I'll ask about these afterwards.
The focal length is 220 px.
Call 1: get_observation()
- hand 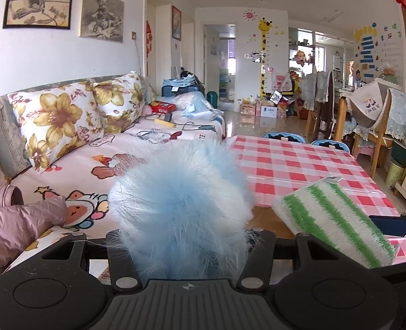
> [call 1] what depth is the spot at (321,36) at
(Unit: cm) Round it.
approximately 342 centimeters
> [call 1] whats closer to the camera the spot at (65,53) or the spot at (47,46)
the spot at (47,46)
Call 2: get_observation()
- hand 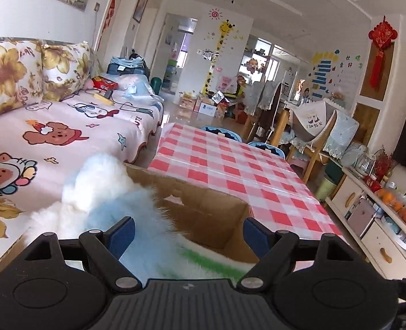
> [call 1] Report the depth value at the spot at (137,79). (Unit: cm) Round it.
approximately 132 centimeters
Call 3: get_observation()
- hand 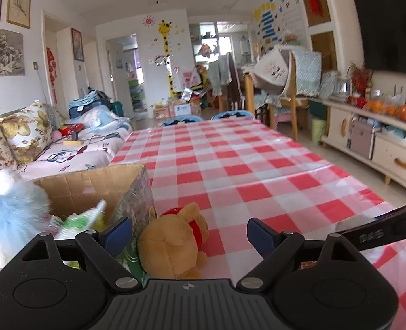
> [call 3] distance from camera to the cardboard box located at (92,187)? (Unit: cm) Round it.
approximately 26 centimeters
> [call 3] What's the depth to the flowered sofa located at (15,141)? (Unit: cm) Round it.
approximately 81 centimeters
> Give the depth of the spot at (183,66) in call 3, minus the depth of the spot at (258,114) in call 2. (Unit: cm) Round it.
128 centimeters
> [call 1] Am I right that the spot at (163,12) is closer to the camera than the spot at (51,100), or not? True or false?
false
